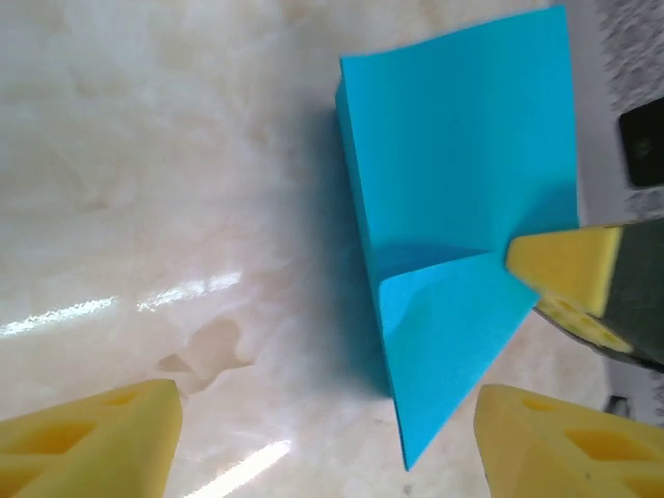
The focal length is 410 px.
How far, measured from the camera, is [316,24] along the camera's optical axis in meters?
0.25

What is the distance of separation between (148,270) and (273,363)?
7.7 cm

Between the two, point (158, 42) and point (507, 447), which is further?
point (158, 42)

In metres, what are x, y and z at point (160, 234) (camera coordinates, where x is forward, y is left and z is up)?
(0.172, 0.070, 0.007)

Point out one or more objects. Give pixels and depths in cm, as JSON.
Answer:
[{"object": "paper", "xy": [457, 187], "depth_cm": 16.8}]

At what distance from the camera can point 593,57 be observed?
0.60 meters

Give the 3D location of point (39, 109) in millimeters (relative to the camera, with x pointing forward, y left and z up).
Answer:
(146, 103, 52)

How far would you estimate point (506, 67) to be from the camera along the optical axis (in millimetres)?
167

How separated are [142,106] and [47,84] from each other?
1.34 inches

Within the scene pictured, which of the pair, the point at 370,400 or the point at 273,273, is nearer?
the point at 273,273

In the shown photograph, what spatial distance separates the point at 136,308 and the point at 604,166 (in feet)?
2.28

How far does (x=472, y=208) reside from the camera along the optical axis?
0.547 feet

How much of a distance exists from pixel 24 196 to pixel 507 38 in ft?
0.64

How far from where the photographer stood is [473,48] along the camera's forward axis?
0.549 feet

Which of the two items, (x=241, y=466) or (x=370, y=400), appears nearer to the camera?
(x=241, y=466)

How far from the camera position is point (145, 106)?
0.17 metres

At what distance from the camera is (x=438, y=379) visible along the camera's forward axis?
171 mm

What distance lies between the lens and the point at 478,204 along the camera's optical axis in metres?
0.17
